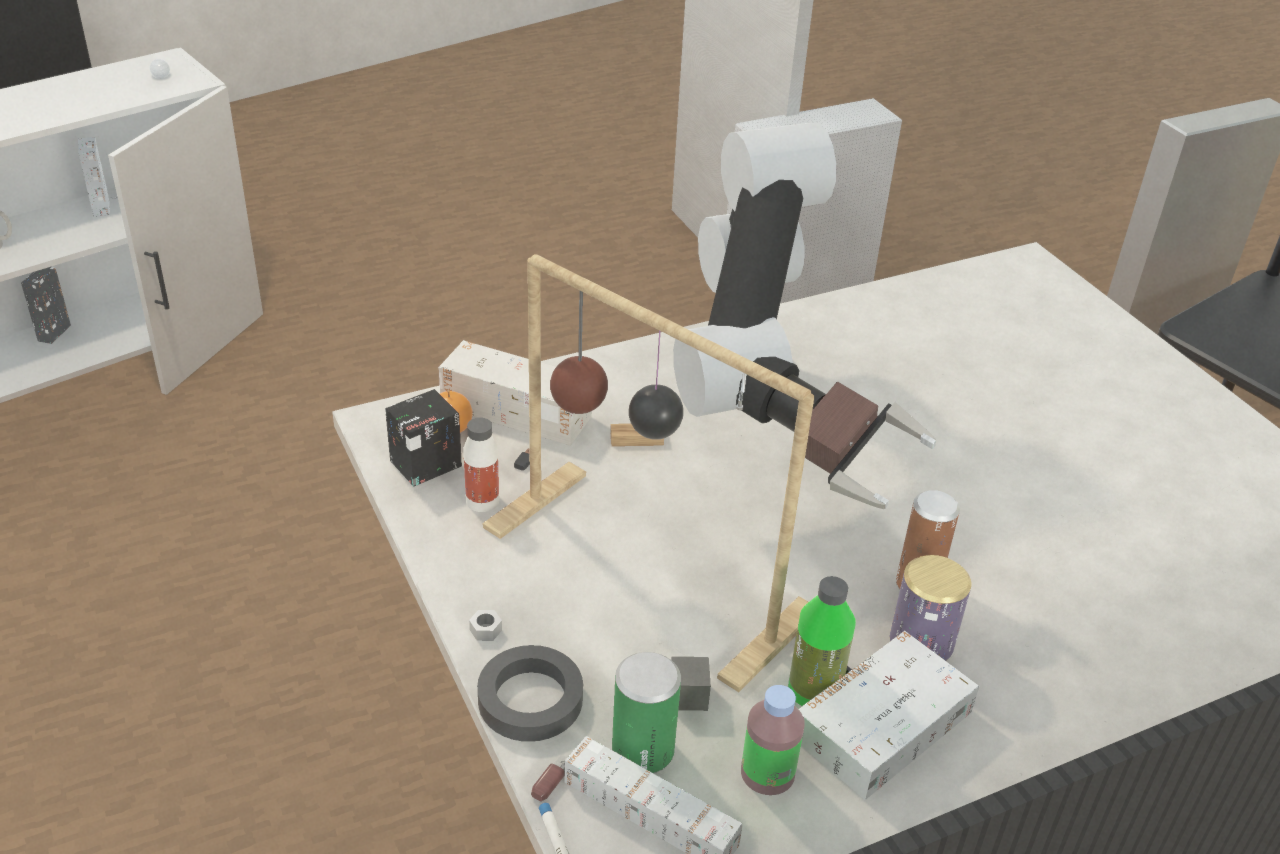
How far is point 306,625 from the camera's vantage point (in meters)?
2.656

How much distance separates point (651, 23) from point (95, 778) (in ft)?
11.743

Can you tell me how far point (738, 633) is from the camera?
5.127 ft

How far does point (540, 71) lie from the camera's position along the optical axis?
4.693m

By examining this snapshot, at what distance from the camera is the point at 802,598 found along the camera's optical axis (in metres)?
1.594

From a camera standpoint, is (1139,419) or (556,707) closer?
(556,707)

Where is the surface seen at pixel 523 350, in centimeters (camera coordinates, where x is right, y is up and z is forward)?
(-29.3, 19.2, 340.4)

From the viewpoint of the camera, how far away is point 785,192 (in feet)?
5.456

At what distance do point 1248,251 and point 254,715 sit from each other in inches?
120.44

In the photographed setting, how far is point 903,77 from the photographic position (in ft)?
15.691

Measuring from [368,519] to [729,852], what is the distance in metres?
1.731

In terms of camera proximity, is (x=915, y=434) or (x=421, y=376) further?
(x=421, y=376)

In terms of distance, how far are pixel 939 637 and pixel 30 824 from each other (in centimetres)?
162.8

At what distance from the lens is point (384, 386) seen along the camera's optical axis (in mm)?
3264

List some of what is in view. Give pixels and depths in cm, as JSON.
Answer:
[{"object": "can", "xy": [932, 603], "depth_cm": 147.0}, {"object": "ball", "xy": [656, 411], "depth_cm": 145.4}]

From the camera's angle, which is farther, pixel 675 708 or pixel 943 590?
pixel 943 590

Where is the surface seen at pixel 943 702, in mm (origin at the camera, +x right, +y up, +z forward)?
(322, -293, 1437)

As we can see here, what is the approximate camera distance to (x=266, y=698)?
2511 mm
